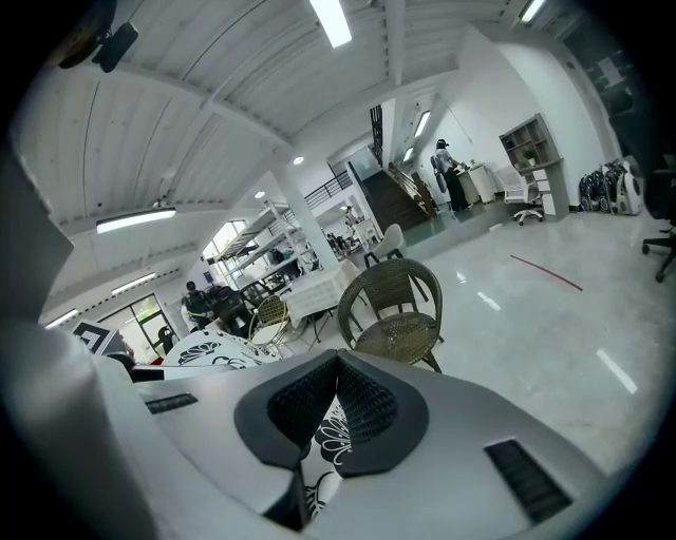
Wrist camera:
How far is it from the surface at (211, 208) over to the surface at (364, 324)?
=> 3.43 m.
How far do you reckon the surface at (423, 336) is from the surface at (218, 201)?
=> 3.91 m.
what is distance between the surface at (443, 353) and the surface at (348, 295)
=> 0.71 m.
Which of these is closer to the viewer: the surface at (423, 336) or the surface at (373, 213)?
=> The surface at (423, 336).
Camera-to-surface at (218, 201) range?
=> 2.70 m.
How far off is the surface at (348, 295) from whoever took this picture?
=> 0.91 m.
